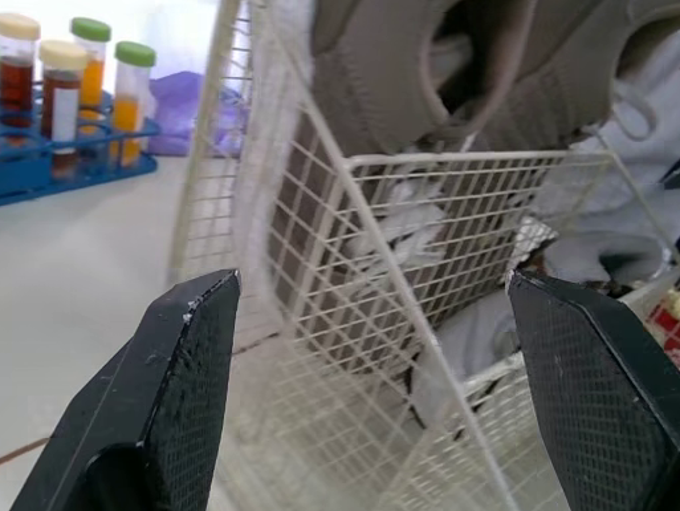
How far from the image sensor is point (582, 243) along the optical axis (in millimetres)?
290

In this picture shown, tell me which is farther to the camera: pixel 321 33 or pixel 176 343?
pixel 321 33

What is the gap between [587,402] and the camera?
7.4 cm

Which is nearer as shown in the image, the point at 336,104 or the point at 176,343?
the point at 176,343

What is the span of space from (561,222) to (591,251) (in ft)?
0.118

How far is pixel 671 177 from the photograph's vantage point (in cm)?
28.7

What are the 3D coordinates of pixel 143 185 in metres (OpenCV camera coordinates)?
(-0.188, -0.067, 0.493)

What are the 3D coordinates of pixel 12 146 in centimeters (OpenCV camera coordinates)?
(-25.5, -8.4, 39.3)

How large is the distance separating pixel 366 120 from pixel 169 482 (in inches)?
5.55

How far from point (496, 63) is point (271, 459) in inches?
8.70

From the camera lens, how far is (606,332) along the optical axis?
7.2 centimetres

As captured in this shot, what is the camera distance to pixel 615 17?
24.8 cm

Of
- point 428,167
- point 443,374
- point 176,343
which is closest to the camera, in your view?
point 176,343

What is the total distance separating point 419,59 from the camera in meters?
0.163

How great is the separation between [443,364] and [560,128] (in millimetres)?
190

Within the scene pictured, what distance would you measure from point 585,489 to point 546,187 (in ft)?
0.847

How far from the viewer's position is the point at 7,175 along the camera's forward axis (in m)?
0.390

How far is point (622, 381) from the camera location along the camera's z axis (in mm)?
67

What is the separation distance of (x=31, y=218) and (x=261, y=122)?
284 millimetres

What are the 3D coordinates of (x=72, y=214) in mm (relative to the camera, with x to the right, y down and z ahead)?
(-219, -34, 419)

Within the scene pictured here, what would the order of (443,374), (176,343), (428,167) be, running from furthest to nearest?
1. (428,167)
2. (443,374)
3. (176,343)

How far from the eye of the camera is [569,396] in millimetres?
79
